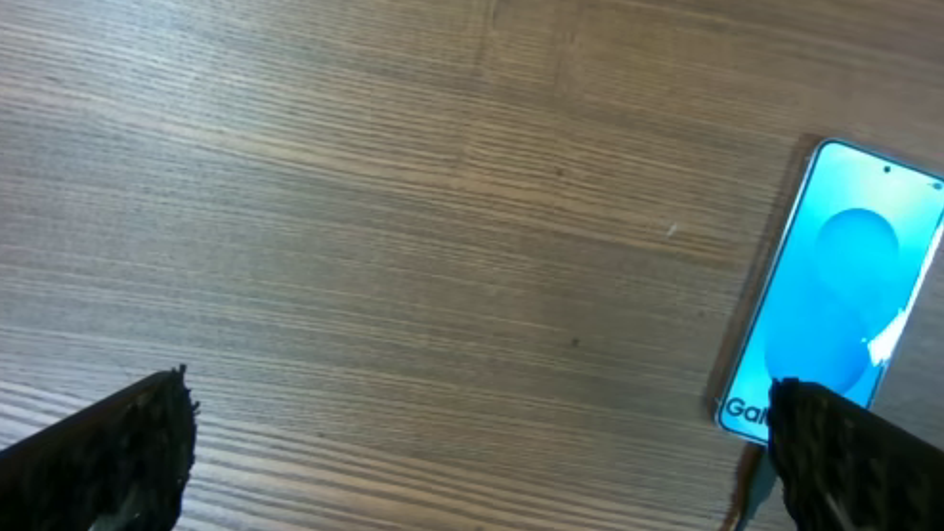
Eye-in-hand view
Straight-line distance, gripper fingertips to the phone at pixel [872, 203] (inches)? Roughly is fine.
About 10 inches
